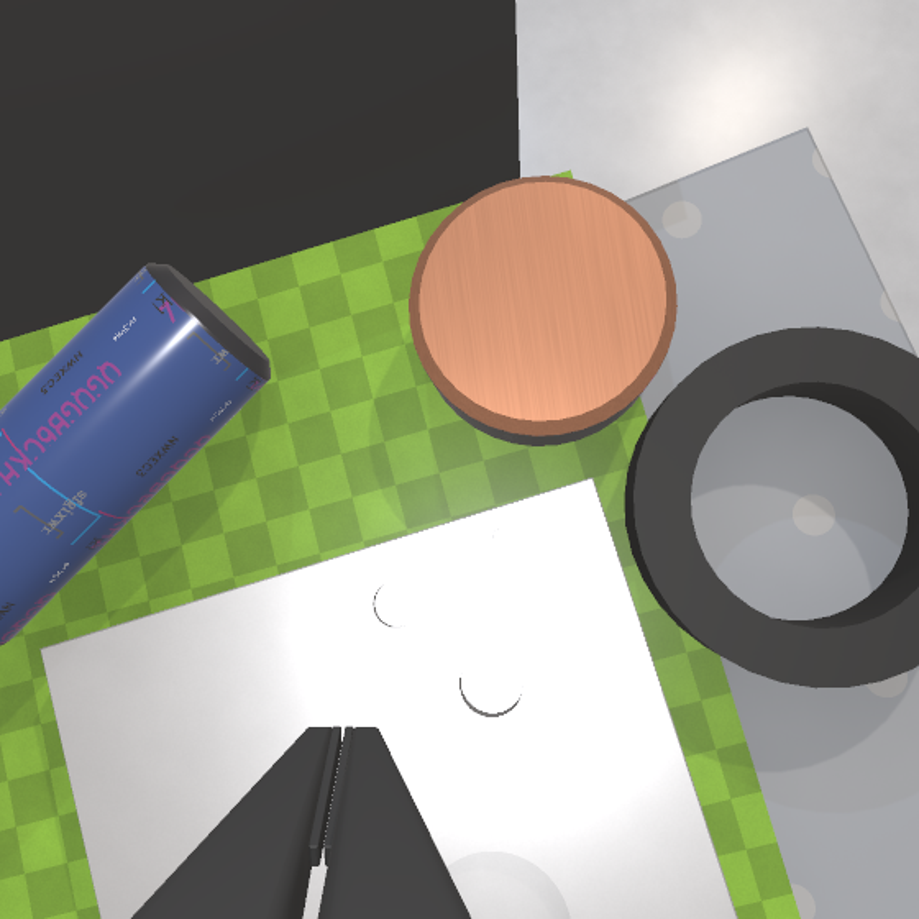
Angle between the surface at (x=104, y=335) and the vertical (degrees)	70
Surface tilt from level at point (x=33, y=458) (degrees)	9
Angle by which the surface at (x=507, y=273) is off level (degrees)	0
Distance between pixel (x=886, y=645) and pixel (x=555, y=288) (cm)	15
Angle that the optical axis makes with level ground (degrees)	82
